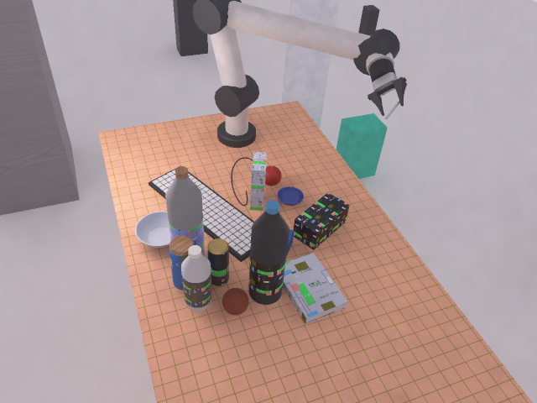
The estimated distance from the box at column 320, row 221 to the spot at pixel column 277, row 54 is 3.04 m.
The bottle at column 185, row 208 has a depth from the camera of 1.16 m.
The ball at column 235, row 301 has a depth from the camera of 1.17 m.
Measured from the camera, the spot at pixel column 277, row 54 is 4.12 m away.
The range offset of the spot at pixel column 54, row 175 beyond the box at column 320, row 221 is 1.15 m.
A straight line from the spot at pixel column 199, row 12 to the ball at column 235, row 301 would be 0.88 m long.
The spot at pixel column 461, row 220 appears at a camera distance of 2.74 m.
